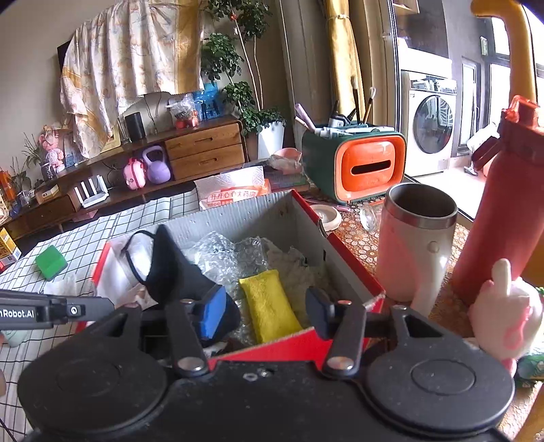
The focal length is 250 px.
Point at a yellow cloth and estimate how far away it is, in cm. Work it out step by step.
Position in the image: (272, 317)
Edge pixels: (250, 312), (287, 299)
Size in the image = sqrt((287 - 250)^2 + (312 - 299)^2) = 39 px
Real size ≈ 3.8 cm
Depth = focal length * real size / size in the image = 250 * 3.8 / 39 = 24.4 cm
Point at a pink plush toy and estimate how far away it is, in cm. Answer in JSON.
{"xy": [57, 154], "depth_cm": 146.3}
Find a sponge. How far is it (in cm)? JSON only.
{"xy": [51, 263], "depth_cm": 41.4}
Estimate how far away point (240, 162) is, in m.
1.706
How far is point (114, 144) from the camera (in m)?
1.592
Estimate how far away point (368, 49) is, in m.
1.152
